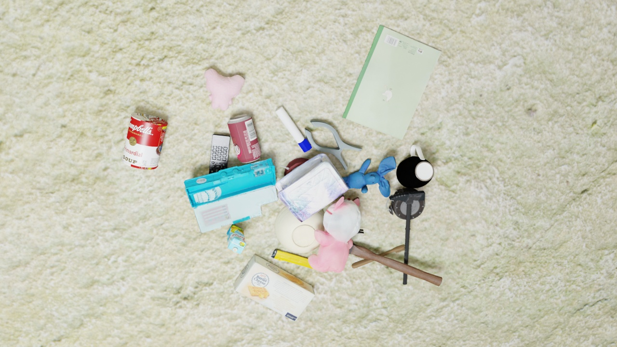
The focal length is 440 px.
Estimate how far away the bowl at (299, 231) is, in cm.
121.3
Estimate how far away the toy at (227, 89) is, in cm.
108.5
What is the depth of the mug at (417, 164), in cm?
118.2
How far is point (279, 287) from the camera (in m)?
1.24
